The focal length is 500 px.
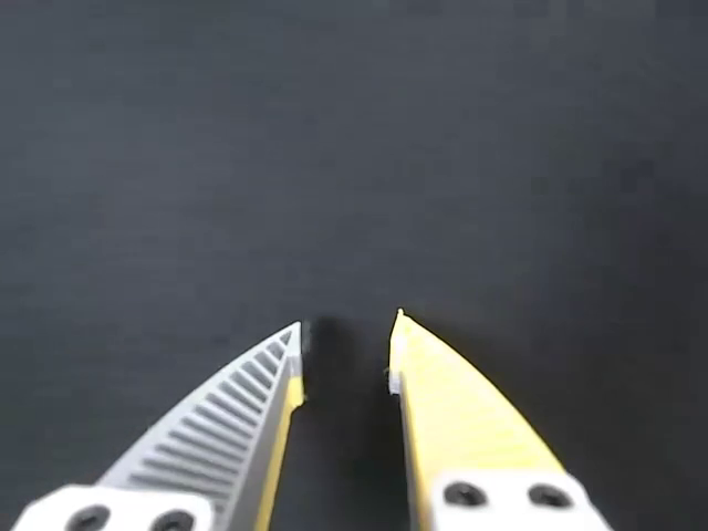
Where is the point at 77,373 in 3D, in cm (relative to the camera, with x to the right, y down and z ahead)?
(-7.2, 3.1, 13.8)

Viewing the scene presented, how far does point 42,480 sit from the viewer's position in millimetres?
142

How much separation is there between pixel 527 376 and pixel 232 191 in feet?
0.301

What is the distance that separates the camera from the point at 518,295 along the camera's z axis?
0.434ft

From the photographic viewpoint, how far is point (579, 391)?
13.4 cm

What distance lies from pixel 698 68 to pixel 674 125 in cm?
1.5

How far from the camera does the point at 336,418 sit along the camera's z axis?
0.138m

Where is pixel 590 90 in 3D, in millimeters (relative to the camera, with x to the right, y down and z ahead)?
(61, -42, 125)

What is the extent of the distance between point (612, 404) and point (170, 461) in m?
0.112

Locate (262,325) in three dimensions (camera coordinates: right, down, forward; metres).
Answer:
(-0.021, 0.018, 0.135)

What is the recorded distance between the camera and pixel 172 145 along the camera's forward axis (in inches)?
5.13

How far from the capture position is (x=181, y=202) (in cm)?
13.2

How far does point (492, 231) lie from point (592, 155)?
0.101 ft

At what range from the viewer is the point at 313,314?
0.134m

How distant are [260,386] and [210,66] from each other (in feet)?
0.263

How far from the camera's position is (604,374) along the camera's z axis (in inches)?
5.26

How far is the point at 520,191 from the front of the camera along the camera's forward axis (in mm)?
129

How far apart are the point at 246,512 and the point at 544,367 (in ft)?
0.288
